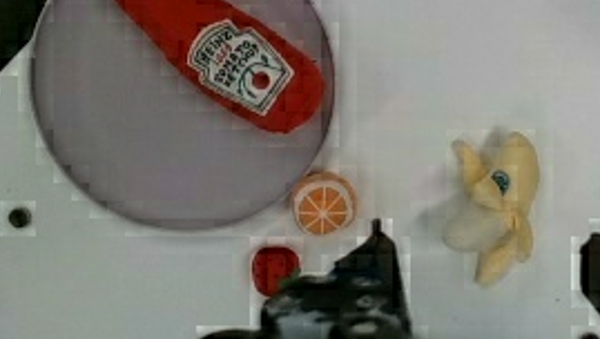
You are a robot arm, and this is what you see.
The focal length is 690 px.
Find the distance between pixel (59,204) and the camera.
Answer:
586 millimeters
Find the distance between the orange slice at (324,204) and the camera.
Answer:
546 millimeters
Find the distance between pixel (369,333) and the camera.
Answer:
110 millimeters
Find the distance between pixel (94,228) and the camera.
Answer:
586 millimeters
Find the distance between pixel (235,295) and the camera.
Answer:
577 millimeters
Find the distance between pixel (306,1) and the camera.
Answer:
558 millimeters
